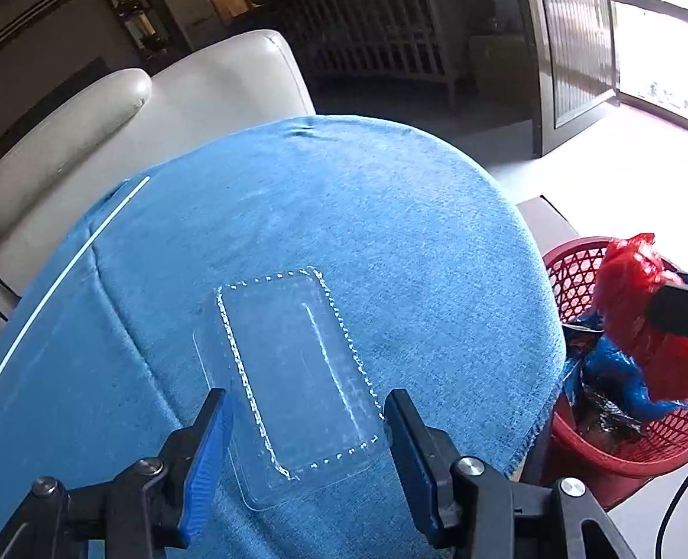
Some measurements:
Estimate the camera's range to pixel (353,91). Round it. about 2.35 m
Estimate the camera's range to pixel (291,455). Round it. about 0.10 m
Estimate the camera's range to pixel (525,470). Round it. about 0.17 m
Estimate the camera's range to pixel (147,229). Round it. about 0.49 m
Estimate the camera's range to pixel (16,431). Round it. about 0.29 m
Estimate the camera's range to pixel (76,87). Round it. about 2.98 m
